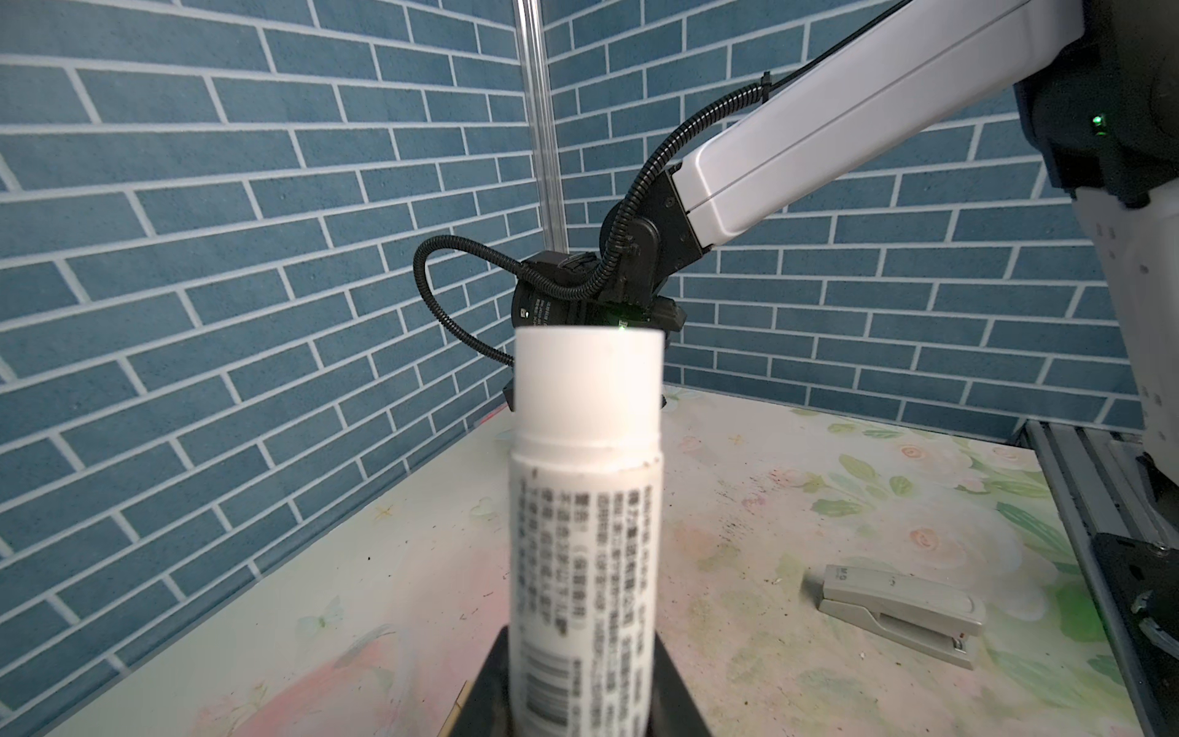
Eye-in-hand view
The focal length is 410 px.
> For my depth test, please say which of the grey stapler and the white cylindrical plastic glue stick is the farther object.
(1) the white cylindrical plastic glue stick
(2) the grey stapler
2
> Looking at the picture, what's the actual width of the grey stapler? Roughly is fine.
5 cm
